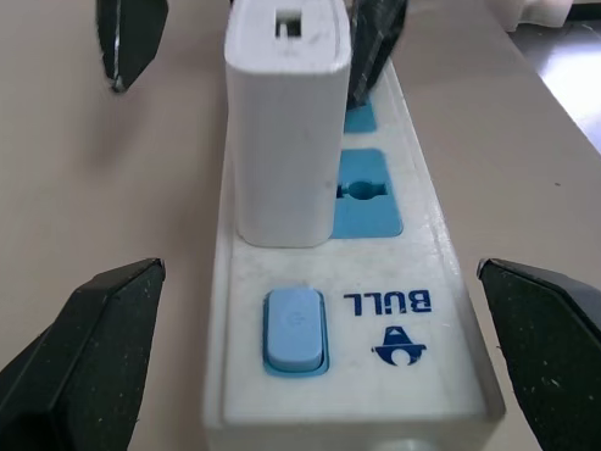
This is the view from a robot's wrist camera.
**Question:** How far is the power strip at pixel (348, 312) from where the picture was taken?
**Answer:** That's 3.9 inches.

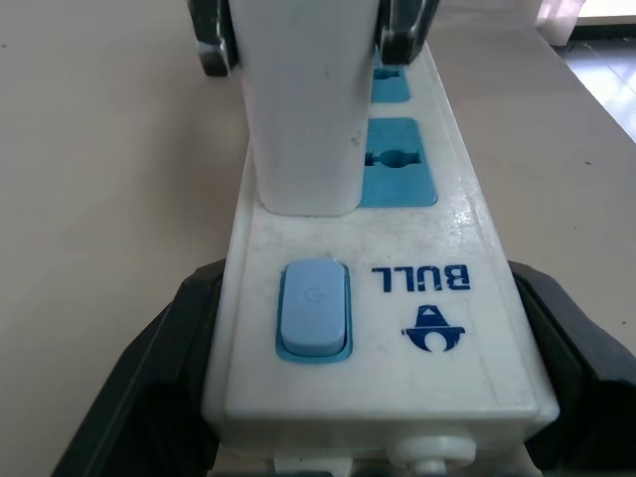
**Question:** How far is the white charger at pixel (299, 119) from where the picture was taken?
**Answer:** That's 2.6 inches.

